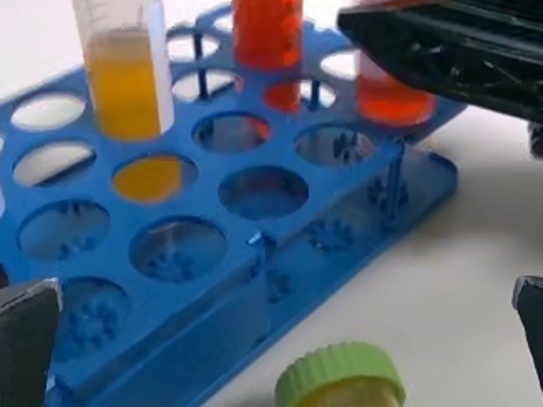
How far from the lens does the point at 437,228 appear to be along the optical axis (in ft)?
0.848

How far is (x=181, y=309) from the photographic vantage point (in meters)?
0.170

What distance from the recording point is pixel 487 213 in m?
0.264

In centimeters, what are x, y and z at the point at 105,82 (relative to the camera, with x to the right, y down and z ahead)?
(-5.5, -4.0, 22.0)

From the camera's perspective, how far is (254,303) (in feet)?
0.653

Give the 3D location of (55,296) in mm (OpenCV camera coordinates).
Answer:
(-32, 14, 96)

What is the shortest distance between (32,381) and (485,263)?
0.191 meters

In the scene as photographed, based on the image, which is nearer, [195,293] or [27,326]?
[27,326]

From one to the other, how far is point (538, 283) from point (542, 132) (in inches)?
4.89

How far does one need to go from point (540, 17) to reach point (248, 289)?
0.142 meters

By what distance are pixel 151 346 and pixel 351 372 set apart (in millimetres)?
52

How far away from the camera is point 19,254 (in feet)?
0.614

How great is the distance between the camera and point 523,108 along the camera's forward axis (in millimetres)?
198

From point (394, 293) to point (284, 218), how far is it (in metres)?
0.060

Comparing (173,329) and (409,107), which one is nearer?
(173,329)

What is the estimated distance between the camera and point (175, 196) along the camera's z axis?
20.6cm

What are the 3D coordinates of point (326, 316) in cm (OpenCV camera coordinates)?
(1.9, 3.9, 22.4)

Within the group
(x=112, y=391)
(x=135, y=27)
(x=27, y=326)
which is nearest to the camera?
(x=27, y=326)

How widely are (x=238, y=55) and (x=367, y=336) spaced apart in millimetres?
127

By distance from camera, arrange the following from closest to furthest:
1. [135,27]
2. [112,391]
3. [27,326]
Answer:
[27,326] → [112,391] → [135,27]

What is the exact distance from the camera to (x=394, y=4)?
20.2 centimetres

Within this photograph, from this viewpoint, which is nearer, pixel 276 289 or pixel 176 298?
pixel 176 298

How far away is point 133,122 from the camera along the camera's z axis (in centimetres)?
22.9
